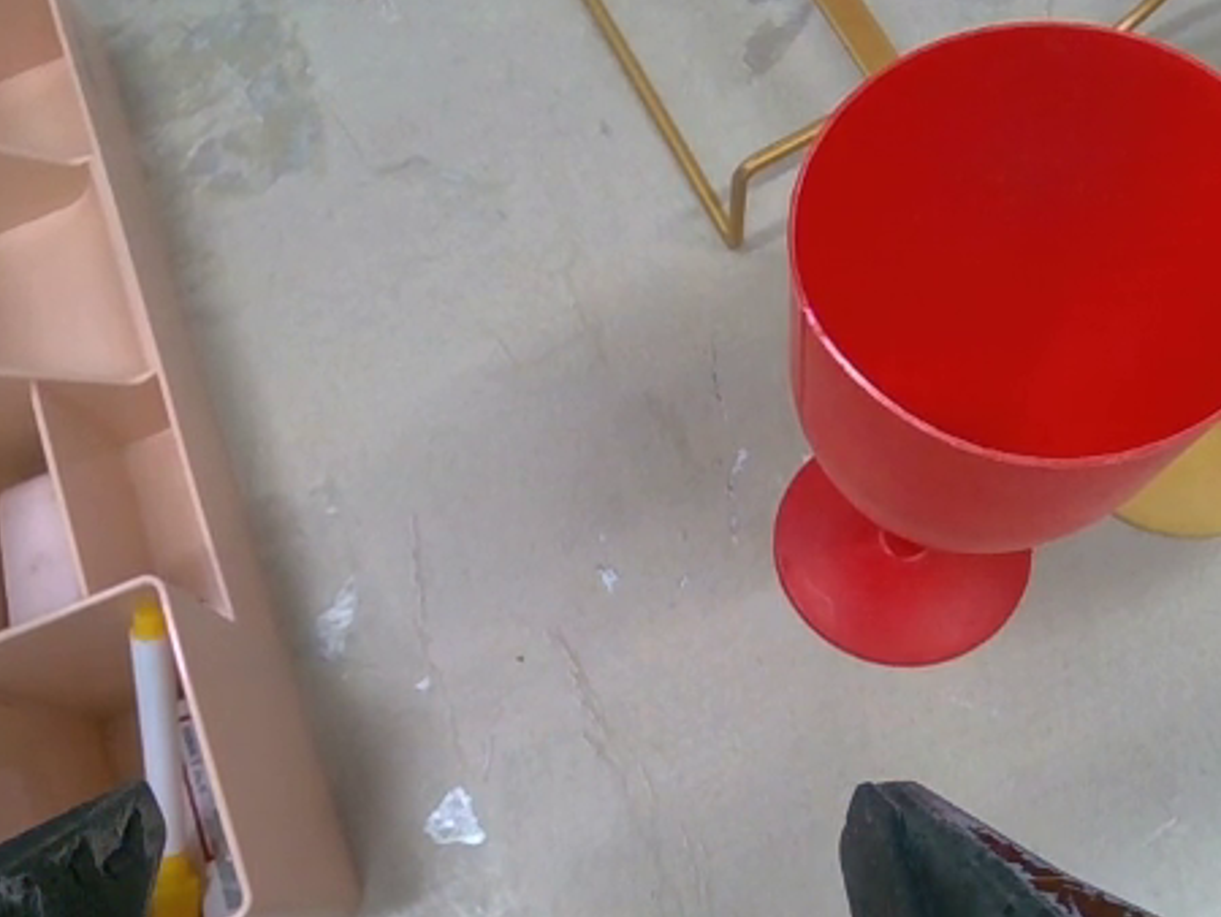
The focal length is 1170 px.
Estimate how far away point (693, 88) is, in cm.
39.2
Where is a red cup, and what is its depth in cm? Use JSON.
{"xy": [1054, 204], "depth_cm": 22.8}
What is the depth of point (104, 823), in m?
0.130
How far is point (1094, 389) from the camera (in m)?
0.247
